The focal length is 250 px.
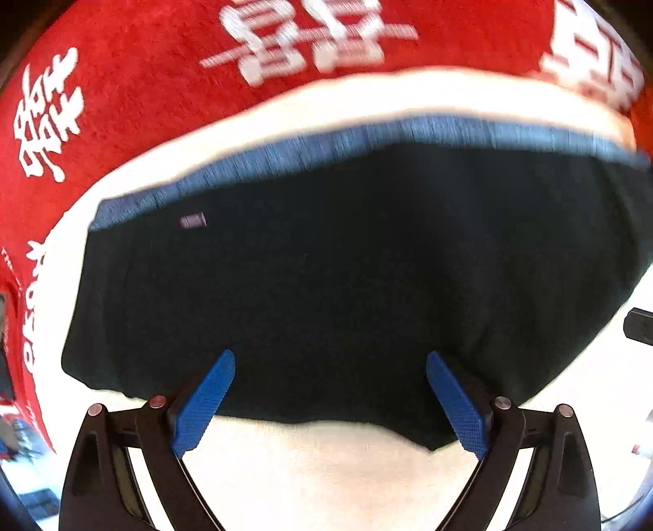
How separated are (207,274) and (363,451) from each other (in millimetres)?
173

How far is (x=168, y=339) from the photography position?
17.2 cm

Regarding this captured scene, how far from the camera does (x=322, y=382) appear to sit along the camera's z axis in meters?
0.147

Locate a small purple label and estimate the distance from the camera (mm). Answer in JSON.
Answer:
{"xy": [193, 221], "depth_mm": 193}

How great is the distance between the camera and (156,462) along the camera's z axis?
41mm

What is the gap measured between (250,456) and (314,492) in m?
0.060

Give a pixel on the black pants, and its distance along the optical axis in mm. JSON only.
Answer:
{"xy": [351, 278], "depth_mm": 155}

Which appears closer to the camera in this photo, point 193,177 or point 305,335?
point 305,335

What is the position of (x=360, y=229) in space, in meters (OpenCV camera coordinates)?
(0.021, -0.032, 0.160)

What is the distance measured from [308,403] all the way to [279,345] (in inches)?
1.68

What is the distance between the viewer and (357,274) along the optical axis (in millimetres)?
155

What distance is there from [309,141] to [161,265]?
0.546 feet

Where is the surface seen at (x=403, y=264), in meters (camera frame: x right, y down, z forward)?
(0.046, -0.009, 0.150)

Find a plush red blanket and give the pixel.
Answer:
[143, 82]

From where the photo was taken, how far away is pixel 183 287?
180mm

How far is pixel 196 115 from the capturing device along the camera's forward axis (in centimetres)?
23.4

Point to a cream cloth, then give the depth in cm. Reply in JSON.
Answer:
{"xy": [327, 462], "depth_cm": 14.9}

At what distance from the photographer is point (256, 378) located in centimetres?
15.5

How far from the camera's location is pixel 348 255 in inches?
6.23

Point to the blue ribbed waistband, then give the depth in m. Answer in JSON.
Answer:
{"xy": [367, 139], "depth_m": 0.171}
